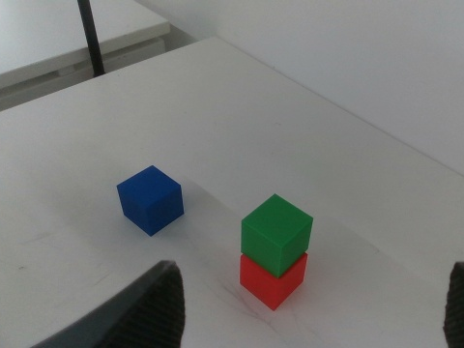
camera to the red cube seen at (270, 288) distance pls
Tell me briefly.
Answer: Roughly 447 mm from the viewpoint.
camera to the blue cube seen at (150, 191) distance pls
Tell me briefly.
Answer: Roughly 503 mm from the viewpoint.
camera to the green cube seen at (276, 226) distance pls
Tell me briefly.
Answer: Roughly 410 mm from the viewpoint.
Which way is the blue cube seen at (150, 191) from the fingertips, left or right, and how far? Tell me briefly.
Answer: Roughly 174 mm left for the blue cube seen at (150, 191).
